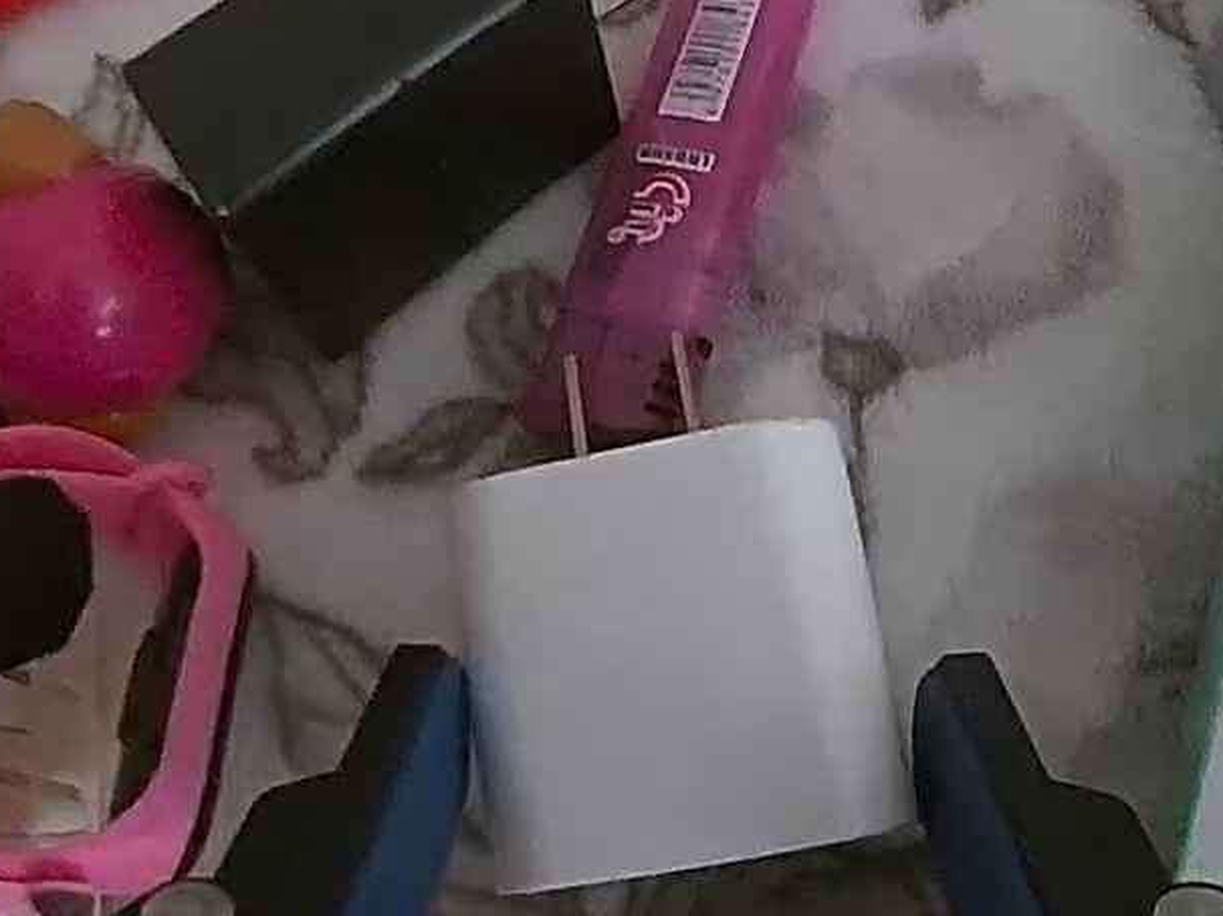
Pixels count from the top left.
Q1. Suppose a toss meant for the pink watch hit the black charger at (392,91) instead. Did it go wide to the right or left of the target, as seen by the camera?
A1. right

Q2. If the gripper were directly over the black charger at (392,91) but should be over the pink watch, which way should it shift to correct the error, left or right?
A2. left

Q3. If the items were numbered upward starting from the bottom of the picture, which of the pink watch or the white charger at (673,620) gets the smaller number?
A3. the pink watch

